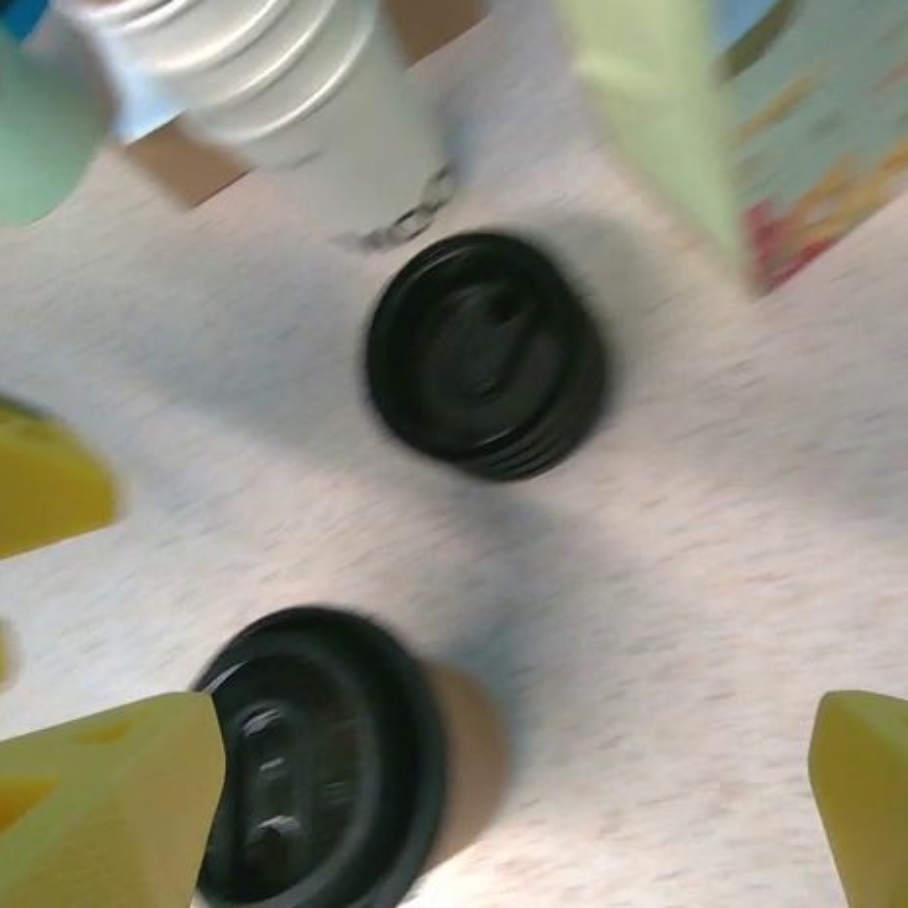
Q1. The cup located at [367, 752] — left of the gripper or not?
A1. yes

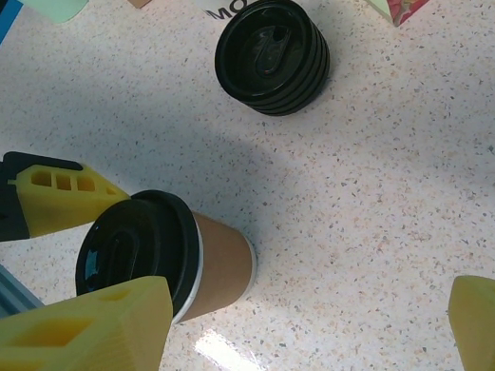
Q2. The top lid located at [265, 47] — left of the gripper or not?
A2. yes

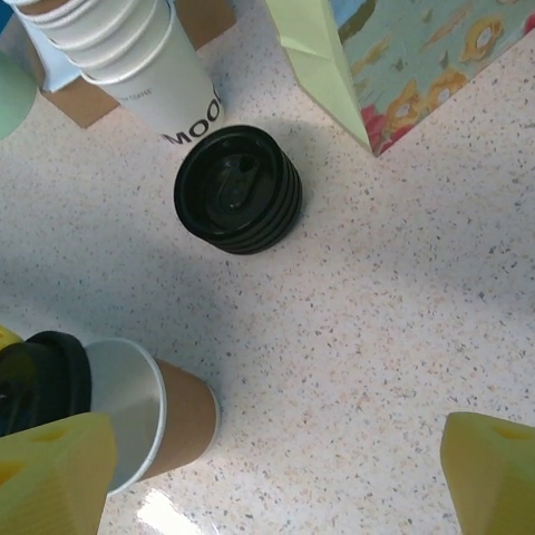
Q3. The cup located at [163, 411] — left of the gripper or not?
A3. yes

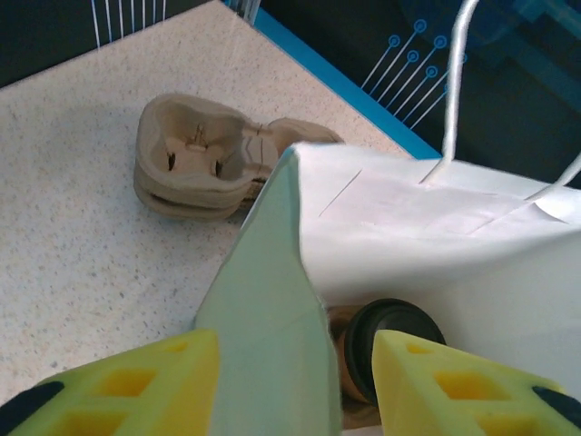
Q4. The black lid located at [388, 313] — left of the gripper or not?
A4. no

